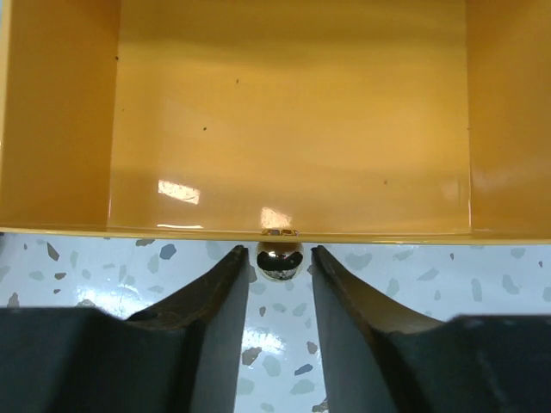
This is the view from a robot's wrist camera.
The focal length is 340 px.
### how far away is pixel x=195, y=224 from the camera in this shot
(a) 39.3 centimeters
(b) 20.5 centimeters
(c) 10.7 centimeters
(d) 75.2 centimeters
(b) 20.5 centimeters

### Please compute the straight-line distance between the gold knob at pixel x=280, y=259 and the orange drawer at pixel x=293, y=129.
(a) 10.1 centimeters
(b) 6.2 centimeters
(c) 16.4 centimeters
(a) 10.1 centimeters

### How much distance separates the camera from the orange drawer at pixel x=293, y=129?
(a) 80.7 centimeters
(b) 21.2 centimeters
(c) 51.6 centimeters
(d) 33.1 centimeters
(b) 21.2 centimeters

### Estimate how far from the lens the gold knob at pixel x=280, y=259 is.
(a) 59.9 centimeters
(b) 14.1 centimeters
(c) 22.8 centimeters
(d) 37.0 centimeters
(b) 14.1 centimeters

